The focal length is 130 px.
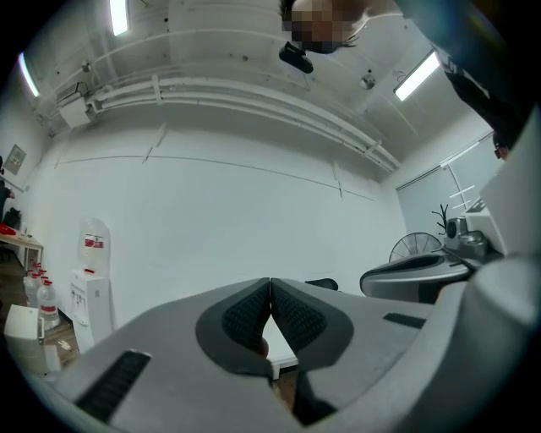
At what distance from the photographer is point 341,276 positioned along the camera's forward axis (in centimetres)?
129.0

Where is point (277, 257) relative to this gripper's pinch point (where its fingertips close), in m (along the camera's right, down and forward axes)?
(0.070, 0.332, 1.060)

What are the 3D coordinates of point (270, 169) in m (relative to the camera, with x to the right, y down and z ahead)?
(0.008, -0.567, 1.480)

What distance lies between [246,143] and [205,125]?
0.667 meters

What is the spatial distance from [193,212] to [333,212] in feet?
5.241

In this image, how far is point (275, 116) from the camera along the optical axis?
4.309 ft

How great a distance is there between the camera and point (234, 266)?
104.0 centimetres

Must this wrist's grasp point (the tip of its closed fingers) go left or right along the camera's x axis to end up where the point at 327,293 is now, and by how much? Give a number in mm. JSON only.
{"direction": "right", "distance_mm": 29}

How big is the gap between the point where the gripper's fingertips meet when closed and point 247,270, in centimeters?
105.7

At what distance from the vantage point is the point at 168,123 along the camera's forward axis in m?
1.305

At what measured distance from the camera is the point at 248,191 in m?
1.306

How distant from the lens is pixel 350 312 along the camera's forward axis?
0.153 feet

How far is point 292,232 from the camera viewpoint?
1.294 metres

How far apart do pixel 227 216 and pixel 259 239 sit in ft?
1.189

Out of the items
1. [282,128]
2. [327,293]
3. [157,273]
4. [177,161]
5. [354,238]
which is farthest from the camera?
[282,128]

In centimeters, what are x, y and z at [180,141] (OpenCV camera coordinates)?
(-110.5, -93.6, 126.6)

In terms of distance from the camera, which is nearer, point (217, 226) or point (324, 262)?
point (217, 226)

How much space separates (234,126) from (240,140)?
333mm

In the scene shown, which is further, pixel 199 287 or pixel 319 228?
pixel 319 228

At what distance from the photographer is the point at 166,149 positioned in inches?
46.54

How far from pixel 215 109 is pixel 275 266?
2438mm

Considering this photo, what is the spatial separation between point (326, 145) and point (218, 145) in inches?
72.20

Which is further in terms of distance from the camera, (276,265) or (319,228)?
(319,228)

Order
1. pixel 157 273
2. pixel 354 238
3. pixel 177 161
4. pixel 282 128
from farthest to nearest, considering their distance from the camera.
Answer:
pixel 282 128 > pixel 354 238 > pixel 177 161 > pixel 157 273

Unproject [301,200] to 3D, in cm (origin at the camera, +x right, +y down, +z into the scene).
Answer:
(37.2, -18.5, 145.7)

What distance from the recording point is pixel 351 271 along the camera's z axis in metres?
1.350

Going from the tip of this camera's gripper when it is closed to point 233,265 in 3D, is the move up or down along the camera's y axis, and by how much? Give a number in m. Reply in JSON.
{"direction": "down", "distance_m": 0.365}
